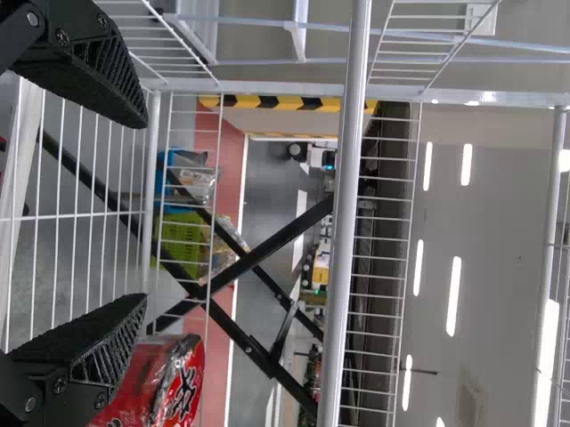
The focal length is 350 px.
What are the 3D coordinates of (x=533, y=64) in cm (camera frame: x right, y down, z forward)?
(96.6, -56.7, 134.5)

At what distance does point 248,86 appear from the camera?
489mm

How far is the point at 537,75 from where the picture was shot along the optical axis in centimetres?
133.9

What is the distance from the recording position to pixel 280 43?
1.50 metres

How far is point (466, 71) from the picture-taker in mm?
1380

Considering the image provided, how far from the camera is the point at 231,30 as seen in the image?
5.048ft

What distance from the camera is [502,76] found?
135.9cm

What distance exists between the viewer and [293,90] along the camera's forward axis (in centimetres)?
47.9

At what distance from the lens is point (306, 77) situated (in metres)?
1.49

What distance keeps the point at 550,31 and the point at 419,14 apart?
0.49 meters

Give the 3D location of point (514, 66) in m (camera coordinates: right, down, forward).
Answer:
(0.900, -0.564, 1.354)

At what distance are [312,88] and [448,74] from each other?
3.827 feet

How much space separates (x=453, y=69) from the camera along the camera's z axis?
1386 mm

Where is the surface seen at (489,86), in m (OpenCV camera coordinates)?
(0.809, -0.488, 1.368)
